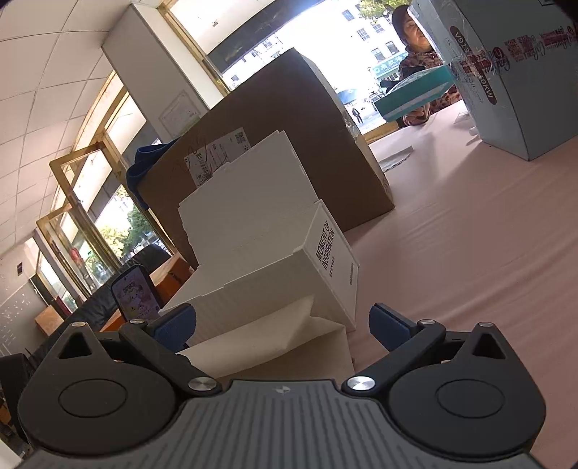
Estimate depth: point (97, 178).
a) 116.8 inches
b) 544.6 inches
c) 252.2 inches
Answer: a
I'd like to know the distance between point (147, 203) and point (216, 62).
a) 19.9 inches
b) 143.4 inches
c) 74.3 inches
d) 38.5 inches
Answer: b
Measure how far point (97, 178) and point (422, 143) are from each other.
a) 67.4 inches
b) 30.7 inches
c) 147.6 inches
Answer: c
Does point (267, 401) sit beyond the 5 inches mark from the camera?
a) No
b) Yes
Answer: a
